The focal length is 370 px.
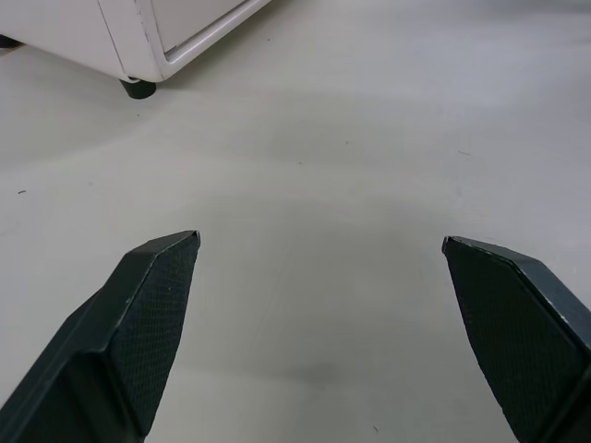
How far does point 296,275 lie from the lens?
5.49 inches

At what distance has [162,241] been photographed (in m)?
0.088

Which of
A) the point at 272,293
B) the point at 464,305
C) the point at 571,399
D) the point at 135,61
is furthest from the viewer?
the point at 135,61

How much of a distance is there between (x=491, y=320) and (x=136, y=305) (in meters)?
0.071

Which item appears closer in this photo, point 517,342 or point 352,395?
point 517,342

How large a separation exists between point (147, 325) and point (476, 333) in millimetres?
71

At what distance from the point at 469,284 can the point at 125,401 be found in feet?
0.250

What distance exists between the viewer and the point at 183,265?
0.089m

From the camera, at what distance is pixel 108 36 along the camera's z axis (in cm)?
18.9

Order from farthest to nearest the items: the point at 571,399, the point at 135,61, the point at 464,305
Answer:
1. the point at 135,61
2. the point at 464,305
3. the point at 571,399

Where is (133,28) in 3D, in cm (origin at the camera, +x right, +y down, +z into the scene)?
(-8.0, -9.7, 17.8)

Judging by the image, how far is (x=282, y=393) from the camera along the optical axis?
11.1cm

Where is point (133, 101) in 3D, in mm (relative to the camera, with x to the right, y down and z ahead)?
(-100, -75, 223)

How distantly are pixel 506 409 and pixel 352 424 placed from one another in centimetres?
4.9

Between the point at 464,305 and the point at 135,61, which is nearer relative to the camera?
the point at 464,305

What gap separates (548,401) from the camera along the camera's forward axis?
0.200 feet

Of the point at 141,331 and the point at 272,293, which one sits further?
the point at 272,293

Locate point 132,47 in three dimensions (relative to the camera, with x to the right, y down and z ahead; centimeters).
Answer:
(-8.5, -9.2, 18.8)

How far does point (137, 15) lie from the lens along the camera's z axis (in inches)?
6.77

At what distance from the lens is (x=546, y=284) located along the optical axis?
0.069 meters

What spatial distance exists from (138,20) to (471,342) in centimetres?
19.4

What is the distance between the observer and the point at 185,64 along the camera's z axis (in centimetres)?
20.4
